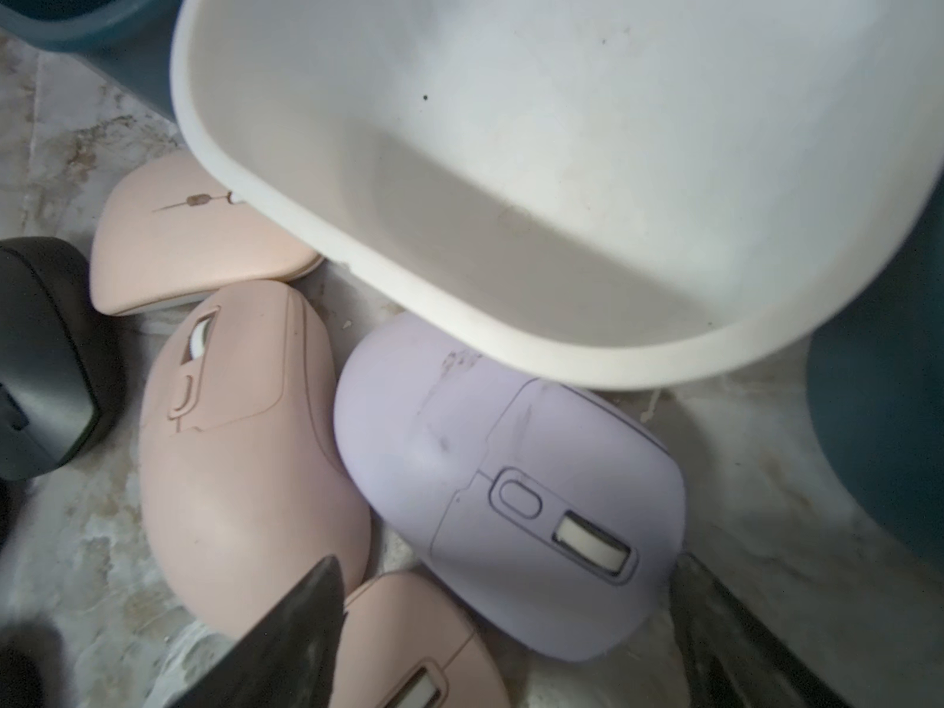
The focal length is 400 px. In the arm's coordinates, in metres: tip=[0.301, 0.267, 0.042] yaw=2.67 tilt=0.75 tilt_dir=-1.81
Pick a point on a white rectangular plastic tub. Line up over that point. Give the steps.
White rectangular plastic tub: pixel (625, 185)
Where the gripper would land: (511, 578)
Offset right in the picture: about 0.034 m
Offset up in the picture: about 0.109 m
Picture right, in the arm's axes = (cos(yaw), sin(yaw)) = (cos(2.67), sin(2.67)) = (-0.891, 0.454)
Picture up, in the arm's axes = (-sin(yaw), cos(yaw)) = (-0.454, -0.891)
Move = offset right * picture right + offset up * picture up = 0.034 * (-0.891, 0.454) + 0.109 * (-0.454, -0.891) = (-0.080, -0.082) m
Goal = tip + move = (0.301, 0.267) + (-0.080, -0.082) = (0.221, 0.185) m
Distance to move = sqrt((-0.080)^2 + (-0.082)^2) = 0.115 m
Lined up before the move (within 0.02 m)? 0.115 >= 0.02, so no
